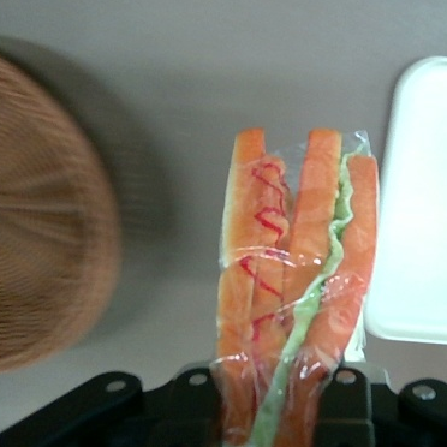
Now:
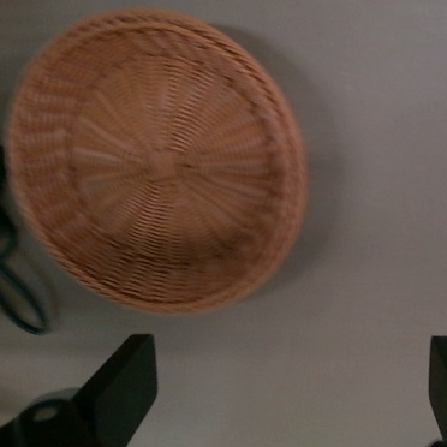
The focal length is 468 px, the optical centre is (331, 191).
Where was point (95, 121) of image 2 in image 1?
out of view
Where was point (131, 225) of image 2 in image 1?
out of view
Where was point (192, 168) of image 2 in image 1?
out of view
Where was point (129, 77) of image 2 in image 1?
out of view
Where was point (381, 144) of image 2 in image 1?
[218, 200]
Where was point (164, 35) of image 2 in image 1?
out of view
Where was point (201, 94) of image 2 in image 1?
out of view
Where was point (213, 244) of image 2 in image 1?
[14, 294]
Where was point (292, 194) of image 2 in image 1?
[97, 258]
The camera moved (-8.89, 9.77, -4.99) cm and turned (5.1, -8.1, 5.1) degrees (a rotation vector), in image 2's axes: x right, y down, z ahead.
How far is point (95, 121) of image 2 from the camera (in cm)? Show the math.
Match in image 1: out of view, so can't triangulate
Depth ≈ 48.1 cm
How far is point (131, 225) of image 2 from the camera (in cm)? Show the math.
Match in image 1: out of view, so can't triangulate
Depth ≈ 50.1 cm
